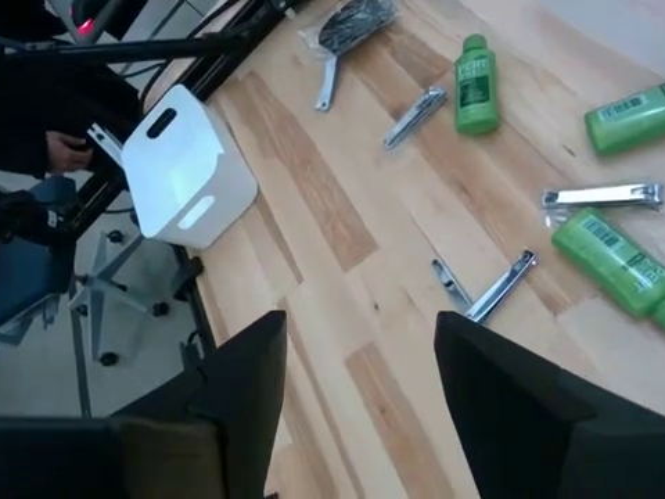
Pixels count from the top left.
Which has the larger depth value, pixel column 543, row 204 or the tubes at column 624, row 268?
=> pixel column 543, row 204
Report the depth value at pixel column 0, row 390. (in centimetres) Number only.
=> 247.6
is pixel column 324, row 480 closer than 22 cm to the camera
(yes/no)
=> no
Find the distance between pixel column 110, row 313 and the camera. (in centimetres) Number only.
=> 209.9
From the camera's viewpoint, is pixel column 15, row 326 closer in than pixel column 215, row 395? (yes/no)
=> no
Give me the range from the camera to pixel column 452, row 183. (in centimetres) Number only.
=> 43.0
